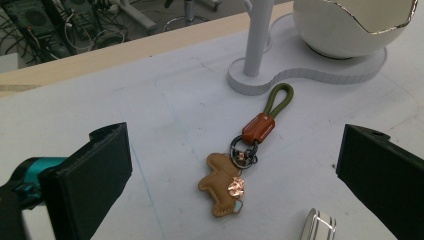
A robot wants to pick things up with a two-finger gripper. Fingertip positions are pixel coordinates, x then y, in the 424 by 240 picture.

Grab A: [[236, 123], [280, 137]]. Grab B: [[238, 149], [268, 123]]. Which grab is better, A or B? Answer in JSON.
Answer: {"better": "A", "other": "too_narrow"}

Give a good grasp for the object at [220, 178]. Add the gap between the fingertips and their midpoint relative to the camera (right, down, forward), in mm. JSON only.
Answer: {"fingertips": [[233, 126], [276, 146]], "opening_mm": 50, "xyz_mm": [44, 17, 230]}

